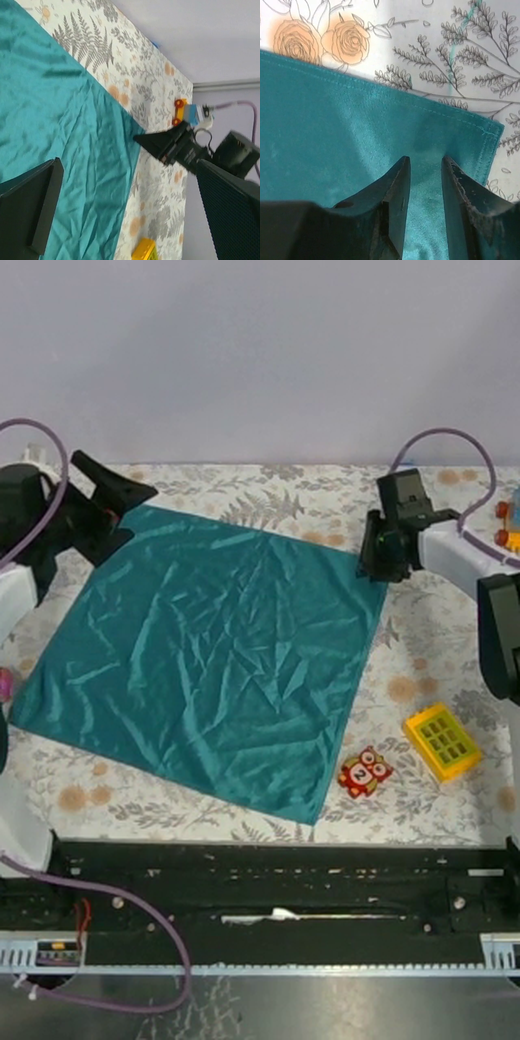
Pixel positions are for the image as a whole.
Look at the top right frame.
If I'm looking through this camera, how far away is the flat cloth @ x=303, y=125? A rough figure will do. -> 19 centimeters
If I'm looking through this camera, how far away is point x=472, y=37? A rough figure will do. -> 12 centimeters
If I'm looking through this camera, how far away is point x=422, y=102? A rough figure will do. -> 14 centimeters
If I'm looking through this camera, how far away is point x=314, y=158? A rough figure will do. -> 19 centimeters
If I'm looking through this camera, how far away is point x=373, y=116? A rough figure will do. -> 16 centimeters
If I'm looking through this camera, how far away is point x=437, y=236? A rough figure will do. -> 17 centimeters
